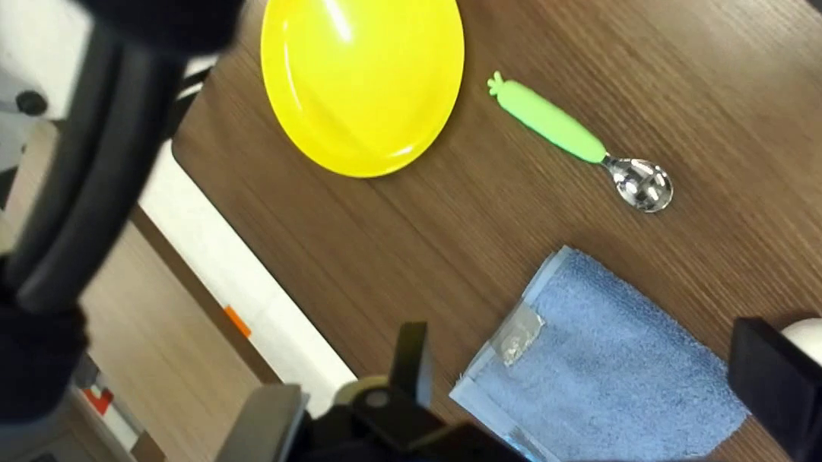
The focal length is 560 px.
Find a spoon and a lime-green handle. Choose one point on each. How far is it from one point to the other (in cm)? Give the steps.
Spoon: pixel (642, 181), depth ≈ 36.5 cm
Lime-green handle: pixel (537, 112), depth ≈ 39.6 cm
Offset across the image ≈ 8.5 cm
Depth offset = 39.6 - 36.5 = 3.1 cm
Distance = √(offset across the image² + depth offset²) = √(8.5² + 3.1²) = 9.0 cm
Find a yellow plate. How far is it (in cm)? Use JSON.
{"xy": [361, 55], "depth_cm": 44.9}
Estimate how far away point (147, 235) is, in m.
0.539
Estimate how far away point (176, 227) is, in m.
0.588
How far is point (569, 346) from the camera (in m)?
0.406
